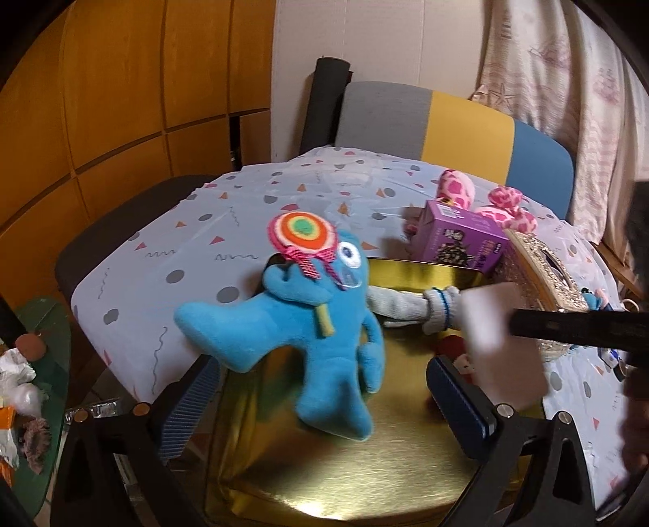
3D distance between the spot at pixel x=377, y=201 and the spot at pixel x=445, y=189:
19 centimeters
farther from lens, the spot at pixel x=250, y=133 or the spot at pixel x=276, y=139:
the spot at pixel x=276, y=139
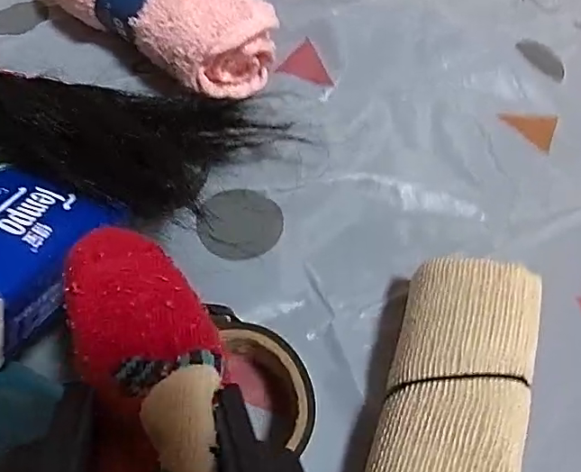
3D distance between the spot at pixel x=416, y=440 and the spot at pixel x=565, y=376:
8 centimeters
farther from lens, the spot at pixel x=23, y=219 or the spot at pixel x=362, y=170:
the spot at pixel x=362, y=170
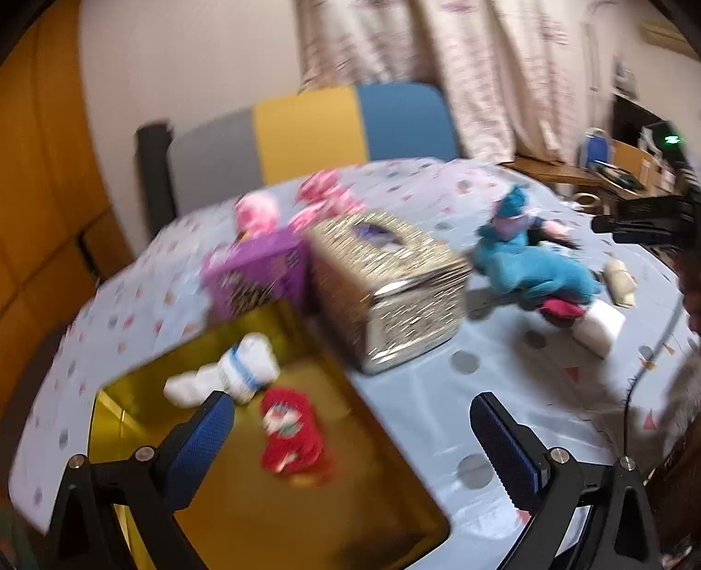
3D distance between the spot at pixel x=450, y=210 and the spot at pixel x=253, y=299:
46 centimeters
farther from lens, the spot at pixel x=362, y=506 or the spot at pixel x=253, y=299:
the spot at pixel x=253, y=299
